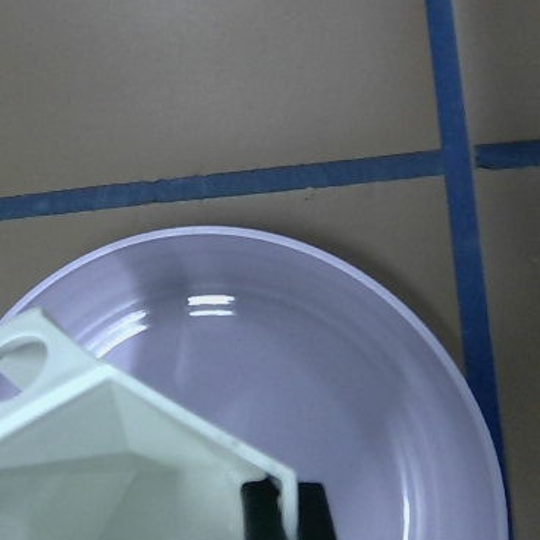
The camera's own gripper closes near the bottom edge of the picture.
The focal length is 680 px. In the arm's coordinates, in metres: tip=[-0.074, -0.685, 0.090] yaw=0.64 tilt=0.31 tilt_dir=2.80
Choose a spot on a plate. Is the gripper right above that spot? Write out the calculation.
Plate: at (352, 357)
Spot straight below the gripper: (315, 466)
Gap right in the picture ≈ 0.015 m
Gap up in the picture ≈ 0.039 m
Picture right, in the arm's axes = (cos(yaw), sin(yaw)) = (cos(0.64), sin(0.64)) = (0.802, 0.597)
Picture up, in the arm's axes = (-sin(yaw), cos(yaw)) = (-0.597, 0.802)
Move = gap right × picture right + gap up × picture up = 0.015 × (0.802, 0.597) + 0.039 × (-0.597, 0.802) = (-0.011, 0.040) m
New position = tip + move = (-0.074, -0.685) + (-0.011, 0.040) = (-0.085, -0.645) m
Length of the move = √((-0.011)² + 0.040²) = 0.041 m
Lined up (within 0.02 m)? 0.041 ≥ 0.02, so no
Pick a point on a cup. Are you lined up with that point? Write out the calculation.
Cup: at (82, 505)
Spot straight below the gripper: (315, 466)
Gap right in the picture ≈ -0.059 m
Gap up in the picture ≈ -0.002 m
Picture right, in the arm's axes = (cos(yaw), sin(yaw)) = (cos(0.64), sin(0.64)) = (0.802, 0.597)
Picture up, in the arm's axes = (-sin(yaw), cos(yaw)) = (-0.597, 0.802)
Move = gap right × picture right + gap up × picture up = -0.059 × (0.802, 0.597) + (-0.002) × (-0.597, 0.802) = (-0.046, -0.037) m
New position = tip + move = (-0.074, -0.685) + (-0.046, -0.037) = (-0.120, -0.722) m
Length of the move = √((-0.046)² + (-0.037)²) = 0.059 m
Lined up (within 0.02 m)? 0.059 ≥ 0.02, so no
